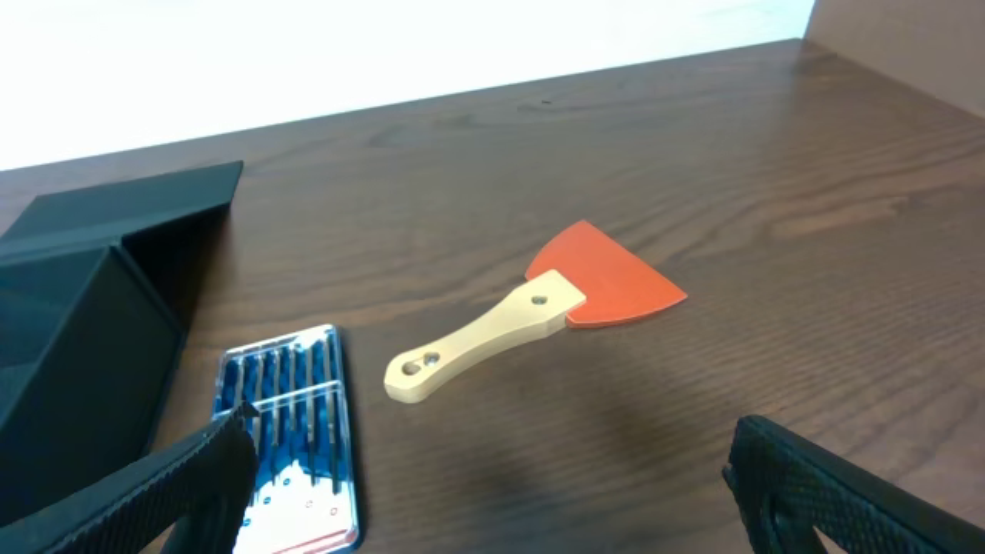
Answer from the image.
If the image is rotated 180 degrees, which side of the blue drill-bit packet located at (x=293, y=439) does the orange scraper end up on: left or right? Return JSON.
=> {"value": "left"}
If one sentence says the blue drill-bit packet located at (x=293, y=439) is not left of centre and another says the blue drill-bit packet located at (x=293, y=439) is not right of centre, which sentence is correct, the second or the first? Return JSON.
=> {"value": "the second"}
